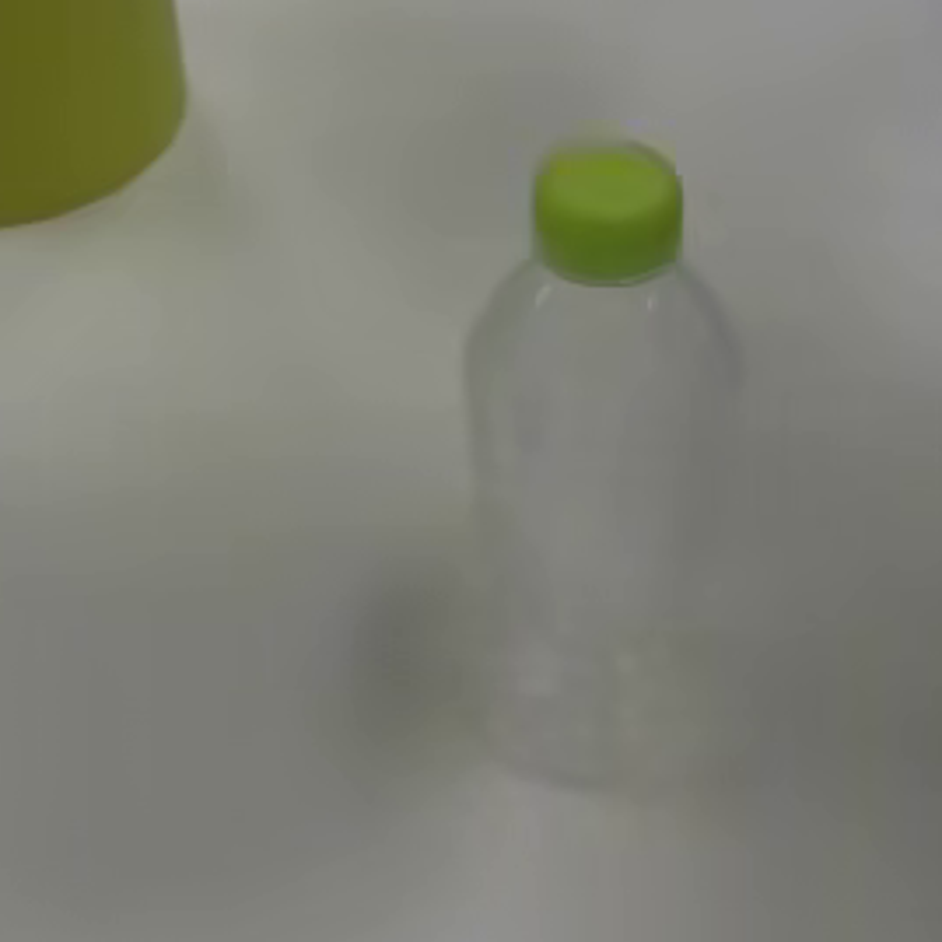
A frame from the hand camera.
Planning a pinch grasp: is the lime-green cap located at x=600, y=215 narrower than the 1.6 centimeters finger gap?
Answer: no
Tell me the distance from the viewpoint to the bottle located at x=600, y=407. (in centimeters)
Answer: I'd estimate 30.0 centimeters.
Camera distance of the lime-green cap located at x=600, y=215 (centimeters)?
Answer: About 27.3 centimeters from the camera.
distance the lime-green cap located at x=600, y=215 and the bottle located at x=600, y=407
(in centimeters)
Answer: 4.3 centimeters or so.
